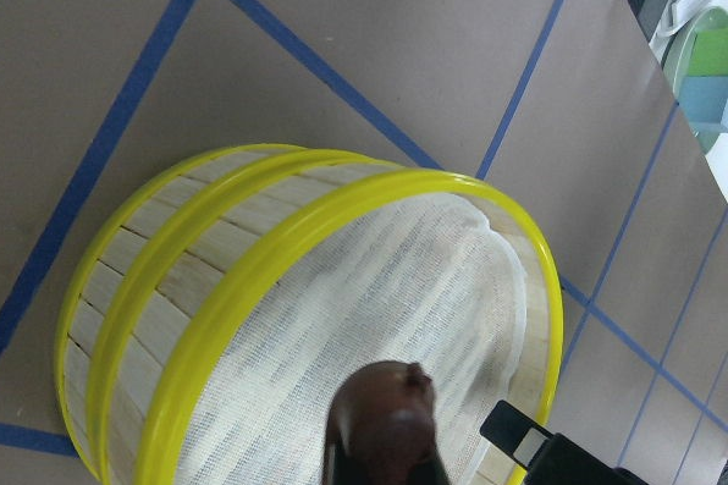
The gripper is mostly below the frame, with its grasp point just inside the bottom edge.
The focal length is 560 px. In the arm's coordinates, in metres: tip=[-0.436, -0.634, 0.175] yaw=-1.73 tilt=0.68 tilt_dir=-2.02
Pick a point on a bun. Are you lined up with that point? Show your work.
Bun: pixel (386, 423)
Going straight down, the gripper lands at: (242, 373)
Error right in the image ≈ -0.011 m (measured parallel to the ground, though from here the point appears right of the landing spot)
Error up in the image ≈ 0.028 m (measured parallel to the ground, though from here the point appears below the landing spot)
Image right, in the arm's axes = (cos(yaw), sin(yaw)) = (cos(-1.73), sin(-1.73)) = (-0.159, -0.987)
Image up, in the arm's axes = (-sin(yaw), cos(yaw)) = (0.987, -0.159)
Move = error right × image right + error up × image up = -0.011 × (-0.159, -0.987) + 0.028 × (0.987, -0.159) = (0.029, 0.006) m
Goal = tip + move = (-0.436, -0.634) + (0.029, 0.006) = (-0.407, -0.628) m
Distance to move = √(0.029² + 0.006²) = 0.030 m
Lined up (within 0.02 m)? 0.030 ≥ 0.02, so no
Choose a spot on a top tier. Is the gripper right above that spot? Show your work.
Top tier: pixel (252, 260)
Going straight down, the gripper lands at: (242, 373)
Error right in the image ≈ -0.010 m
Error up in the image ≈ 0.055 m
Image right, in the arm's axes = (cos(yaw), sin(yaw)) = (cos(-1.73), sin(-1.73)) = (-0.159, -0.987)
Image up, in the arm's axes = (-sin(yaw), cos(yaw)) = (0.987, -0.159)
Move = error right × image right + error up × image up = -0.010 × (-0.159, -0.987) + 0.055 × (0.987, -0.159) = (0.056, 0.001) m
Goal = tip + move = (-0.436, -0.634) + (0.056, 0.001) = (-0.380, -0.633) m
Distance to move = √(0.056² + 0.001²) = 0.056 m
Lined up (within 0.02 m)? 0.056 ≥ 0.02, so no
